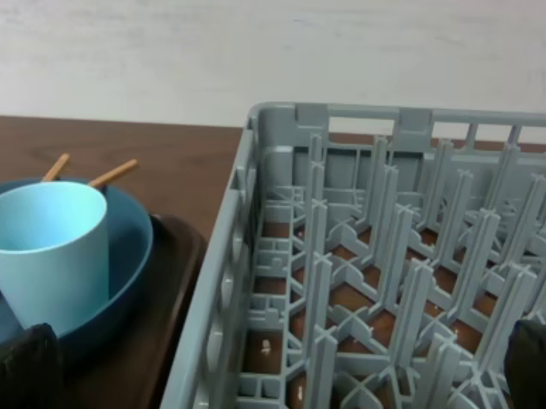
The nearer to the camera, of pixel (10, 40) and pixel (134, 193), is pixel (134, 193).
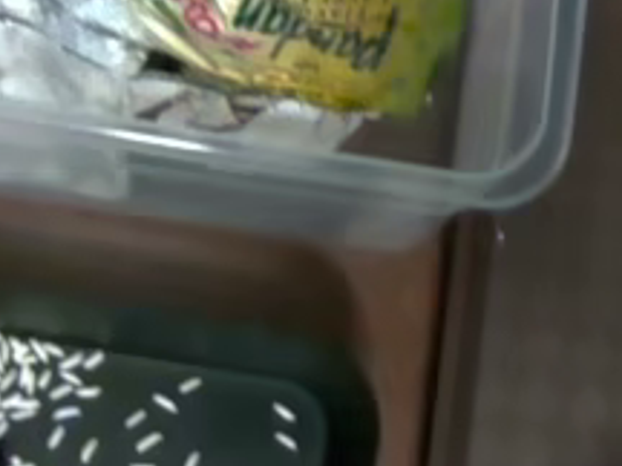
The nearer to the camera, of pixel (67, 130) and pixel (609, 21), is pixel (67, 130).
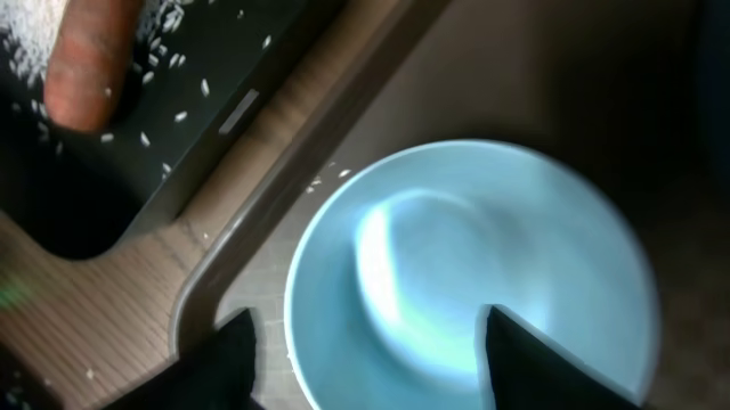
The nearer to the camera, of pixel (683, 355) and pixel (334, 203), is pixel (334, 203).
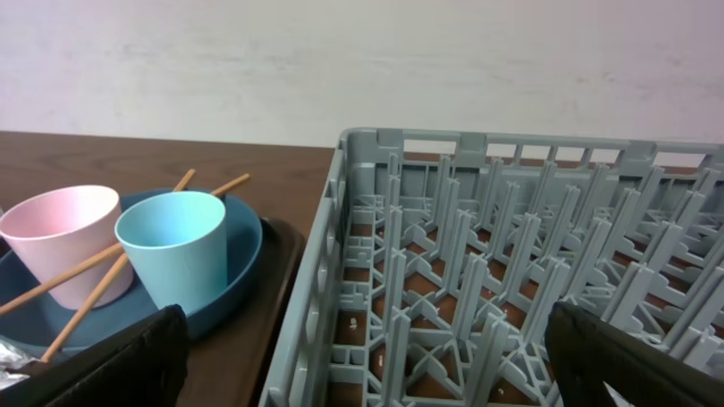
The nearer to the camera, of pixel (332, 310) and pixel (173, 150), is pixel (332, 310).
